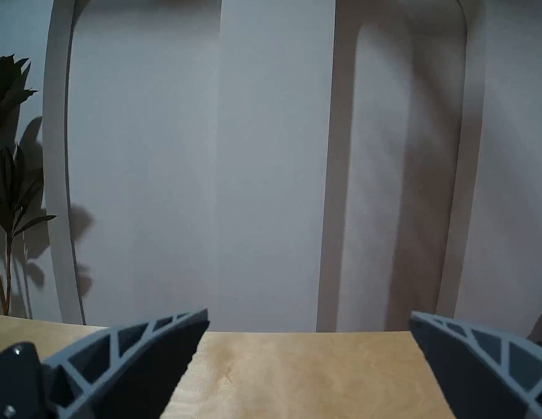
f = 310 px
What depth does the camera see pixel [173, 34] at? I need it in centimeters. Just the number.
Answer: 147.7
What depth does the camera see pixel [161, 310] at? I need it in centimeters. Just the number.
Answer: 169.9
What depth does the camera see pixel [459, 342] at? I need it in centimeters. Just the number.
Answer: 7.2
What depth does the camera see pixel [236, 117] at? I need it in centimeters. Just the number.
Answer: 138.2
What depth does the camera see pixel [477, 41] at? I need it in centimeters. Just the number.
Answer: 144.8
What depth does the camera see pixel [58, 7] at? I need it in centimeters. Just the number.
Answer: 129.0
